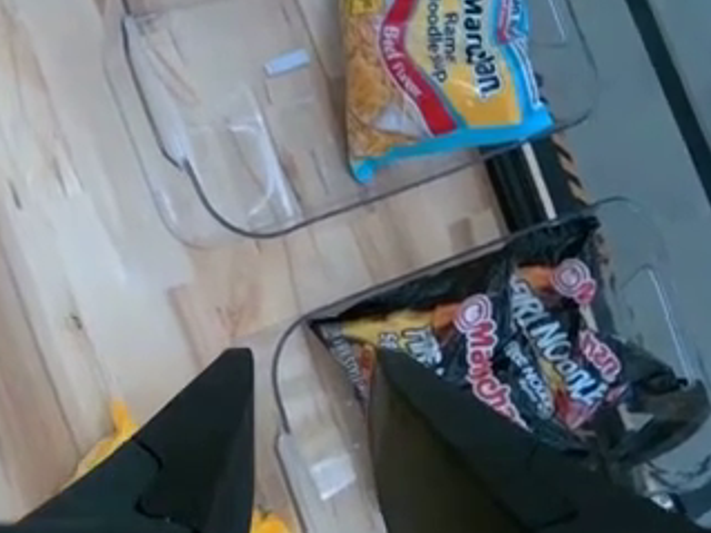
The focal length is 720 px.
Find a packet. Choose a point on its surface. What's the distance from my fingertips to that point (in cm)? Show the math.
Where the fingertips would meet: pixel (329, 378), depth ~ 10.9 cm
Packet: pixel (444, 94), depth ~ 42.3 cm
Forward = object depth - fingertip depth = 42.3 - 10.9 = 31.4 cm
Right of the fingertips ~ 9.8 cm
Down from the fingertips ~ -11.3 cm
Straight-line distance = sqrt(forward**2 + right**2 + down**2) = sqrt(31.4**2 + 9.8**2 + (-11.3)**2) = 34.8 cm
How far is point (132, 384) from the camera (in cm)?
40.4
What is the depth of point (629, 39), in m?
1.712
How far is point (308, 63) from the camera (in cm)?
47.7
